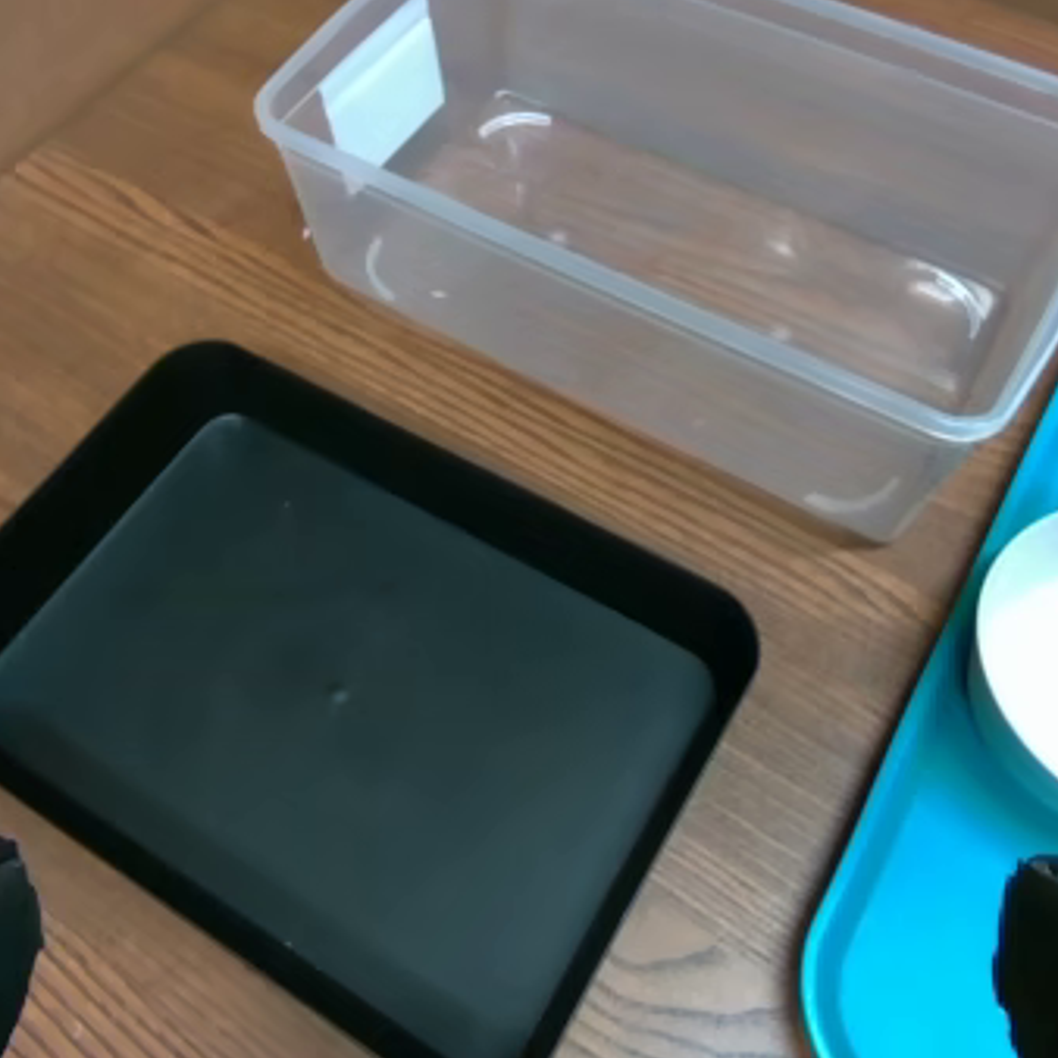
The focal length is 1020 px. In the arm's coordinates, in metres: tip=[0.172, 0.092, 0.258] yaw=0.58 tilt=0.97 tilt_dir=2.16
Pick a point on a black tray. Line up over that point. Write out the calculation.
Black tray: at (352, 690)
Spot straight below the gripper: (524, 1047)
Error right in the picture ≈ -0.067 m
Error up in the picture ≈ 0.122 m
Picture right, in the arm's axes = (cos(yaw), sin(yaw)) = (cos(0.58), sin(0.58)) = (0.836, 0.548)
Picture up, in the arm's axes = (-sin(yaw), cos(yaw)) = (-0.548, 0.836)
Move = error right × picture right + error up × picture up = -0.067 × (0.836, 0.548) + 0.122 × (-0.548, 0.836) = (-0.123, 0.065) m
Target = tip + move = (0.172, 0.092) + (-0.123, 0.065) = (0.049, 0.157) m
Distance to move = √((-0.123)² + 0.065²) = 0.139 m
Lined up to begin with (within 0.02 m)? 0.139 ≥ 0.02, so no
